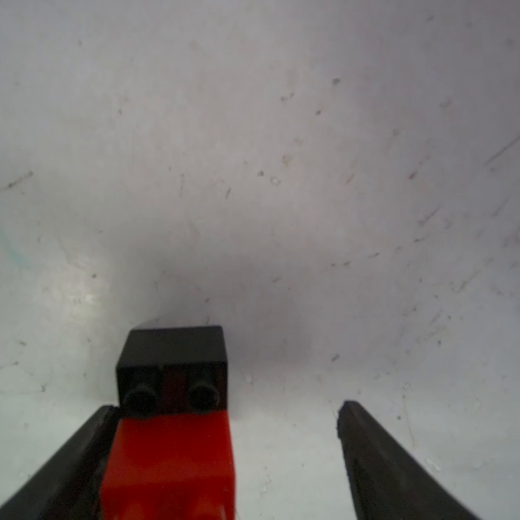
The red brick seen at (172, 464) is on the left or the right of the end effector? left
